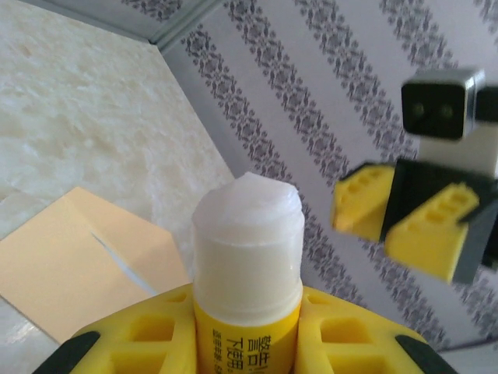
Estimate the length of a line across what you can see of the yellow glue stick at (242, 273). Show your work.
True size ≈ 2.2 cm
Endpoints: (194, 273), (299, 273)
Size in the image = 299 - 194 = 105 px
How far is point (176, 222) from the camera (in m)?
0.459
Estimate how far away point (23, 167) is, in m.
0.296
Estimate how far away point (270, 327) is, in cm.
6.2
